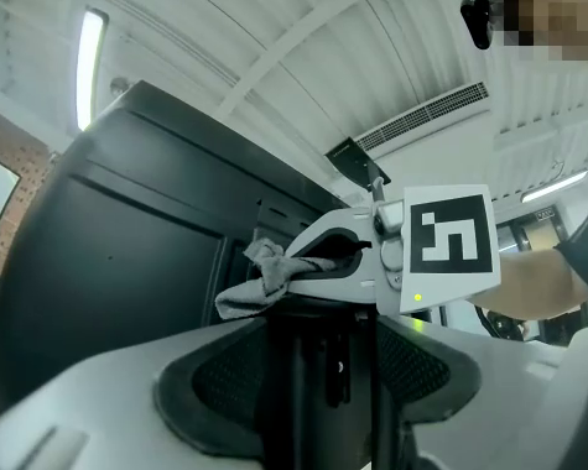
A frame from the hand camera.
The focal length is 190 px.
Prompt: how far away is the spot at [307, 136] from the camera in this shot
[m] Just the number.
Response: 1.7

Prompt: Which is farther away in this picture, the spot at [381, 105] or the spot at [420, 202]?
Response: spot at [381, 105]

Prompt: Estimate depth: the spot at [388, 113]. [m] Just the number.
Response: 1.3

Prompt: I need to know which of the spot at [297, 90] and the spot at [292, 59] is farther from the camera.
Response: spot at [297, 90]

